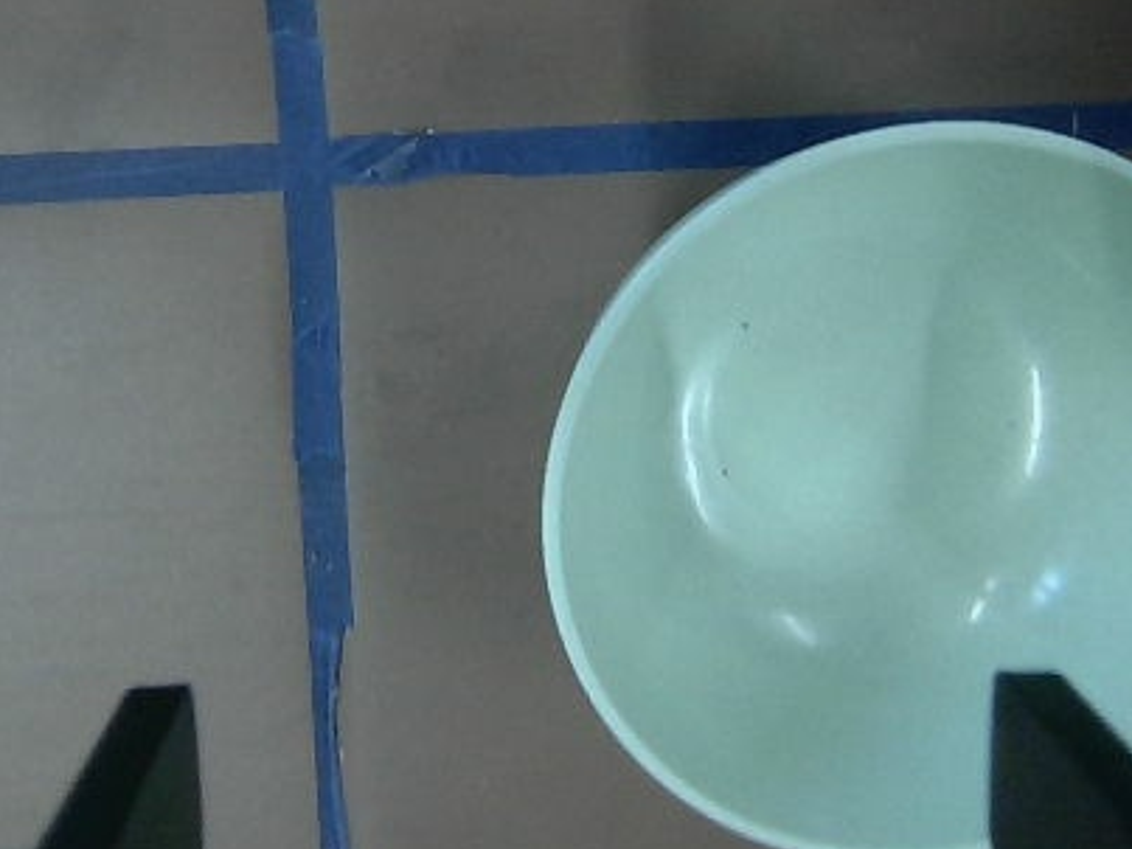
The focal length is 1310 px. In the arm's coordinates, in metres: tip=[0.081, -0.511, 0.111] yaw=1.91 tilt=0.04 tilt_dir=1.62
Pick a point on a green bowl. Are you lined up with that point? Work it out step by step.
Green bowl: at (942, 411)
Where the gripper would land: (544, 527)
Offset right in the picture ≈ 0.087 m
Offset up in the picture ≈ 0.005 m
Picture right, in the arm's axes = (cos(yaw), sin(yaw)) = (cos(1.91), sin(1.91)) = (-0.333, 0.943)
Picture up, in the arm's axes = (-sin(yaw), cos(yaw)) = (-0.943, -0.333)
Move = offset right * picture right + offset up * picture up = 0.087 * (-0.333, 0.943) + 0.005 * (-0.943, -0.333) = (-0.034, 0.080) m
Goal = tip + move = (0.081, -0.511) + (-0.034, 0.080) = (0.047, -0.431) m
Length of the move = sqrt((-0.034)^2 + 0.080^2) = 0.087 m
Lined up (within 0.02 m)? 0.087 >= 0.02, so no
